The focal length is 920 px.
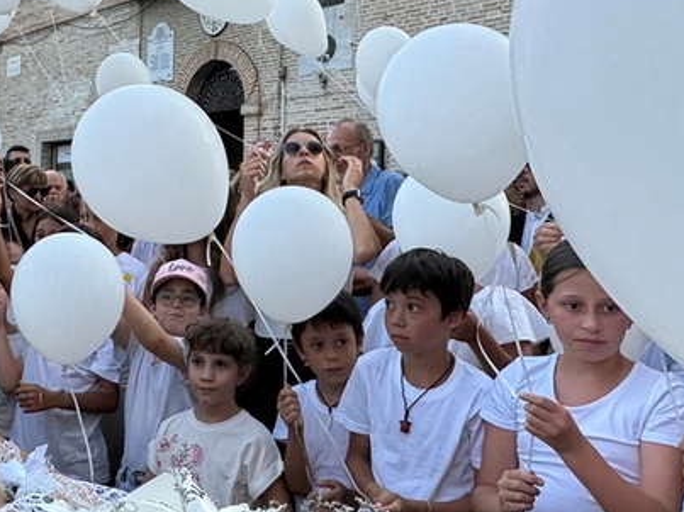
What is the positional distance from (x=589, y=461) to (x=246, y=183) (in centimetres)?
236

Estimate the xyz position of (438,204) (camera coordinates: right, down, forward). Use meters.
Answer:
(0.35, -0.20, 3.80)

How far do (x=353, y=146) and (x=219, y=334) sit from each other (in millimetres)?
2239

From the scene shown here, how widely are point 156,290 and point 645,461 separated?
1980mm

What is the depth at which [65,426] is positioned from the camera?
372 centimetres

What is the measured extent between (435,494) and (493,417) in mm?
290

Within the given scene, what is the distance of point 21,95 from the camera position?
15433mm

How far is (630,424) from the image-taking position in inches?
101

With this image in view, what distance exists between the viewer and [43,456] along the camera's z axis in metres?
2.54

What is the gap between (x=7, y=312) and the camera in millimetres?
3851

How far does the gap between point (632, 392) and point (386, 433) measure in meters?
0.74

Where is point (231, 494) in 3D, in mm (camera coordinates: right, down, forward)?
(-364, 759, 2901)

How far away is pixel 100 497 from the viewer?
2.26 m

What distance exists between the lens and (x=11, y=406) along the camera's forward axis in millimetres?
4038

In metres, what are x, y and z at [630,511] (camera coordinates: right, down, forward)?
(0.67, 0.62, 2.41)

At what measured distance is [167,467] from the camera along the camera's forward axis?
116 inches

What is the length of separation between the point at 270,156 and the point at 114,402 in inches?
58.4

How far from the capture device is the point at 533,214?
5.01 meters
